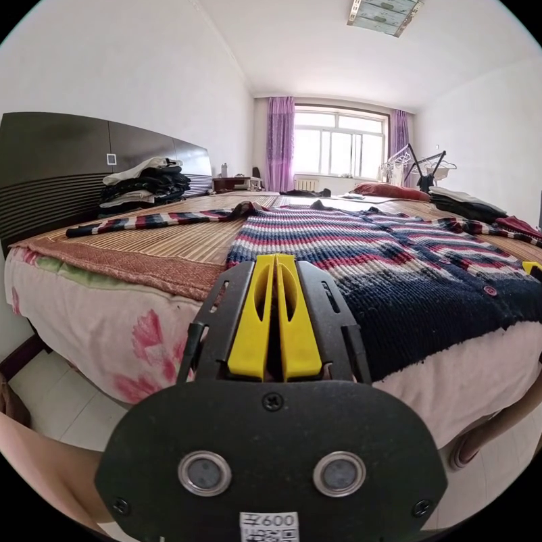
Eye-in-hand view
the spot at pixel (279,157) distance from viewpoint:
162.1 inches
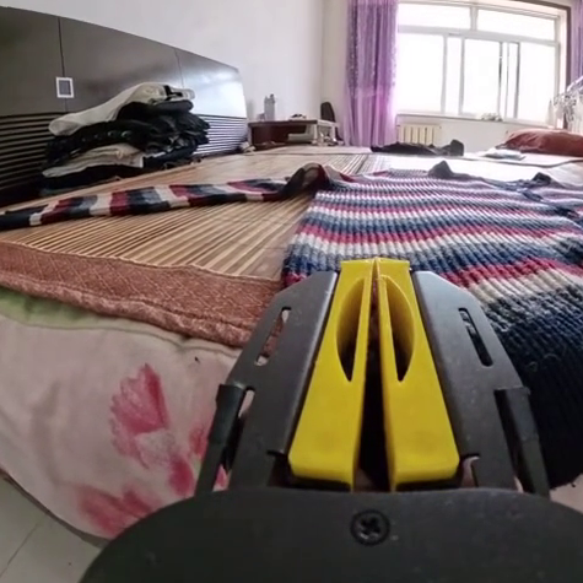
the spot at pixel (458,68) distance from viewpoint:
145.3 inches
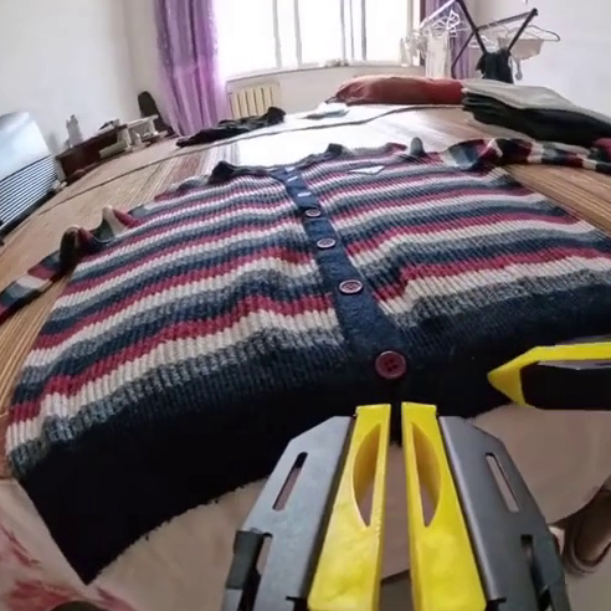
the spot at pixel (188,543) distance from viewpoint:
7.6 inches
